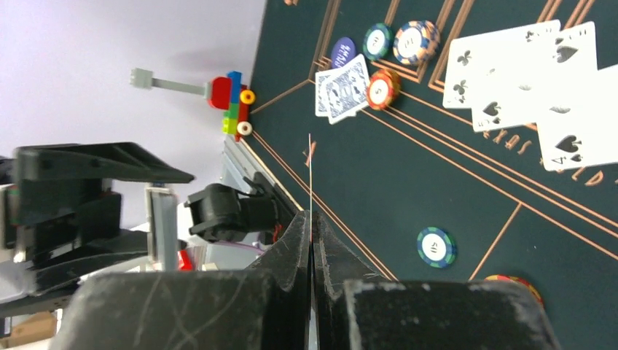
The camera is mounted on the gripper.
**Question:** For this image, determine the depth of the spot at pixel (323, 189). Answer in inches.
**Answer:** 18.6 in

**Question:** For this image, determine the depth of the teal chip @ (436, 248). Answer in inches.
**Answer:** 12.3 in

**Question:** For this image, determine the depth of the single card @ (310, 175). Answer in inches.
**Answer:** 19.7 in

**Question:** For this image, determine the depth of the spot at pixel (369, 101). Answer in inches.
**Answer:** 14.5 in

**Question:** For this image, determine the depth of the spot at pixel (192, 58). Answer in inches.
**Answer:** 25.3 in

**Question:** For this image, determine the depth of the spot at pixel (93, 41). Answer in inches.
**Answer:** 21.6 in

